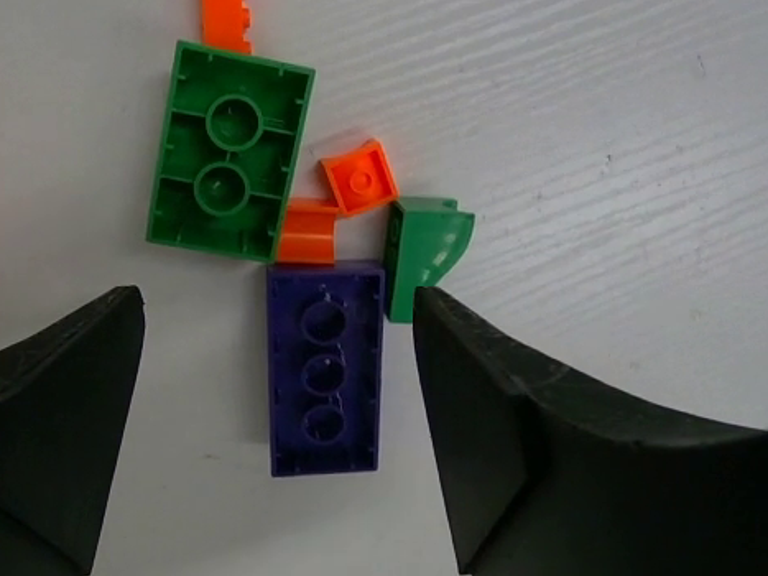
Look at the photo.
### The green brick near column 237, row 106 width?
roughly 3.2 cm

### The green brick near column 237, row 106 — real length?
Looks like 4.8 cm.

### Checking: how far is the green brick near column 237, row 106 from my camera right now?
That's 15.3 cm.

### Does the blue brick near column 324, row 310 surpass 2 cm in width? Answer yes or no.
Yes.

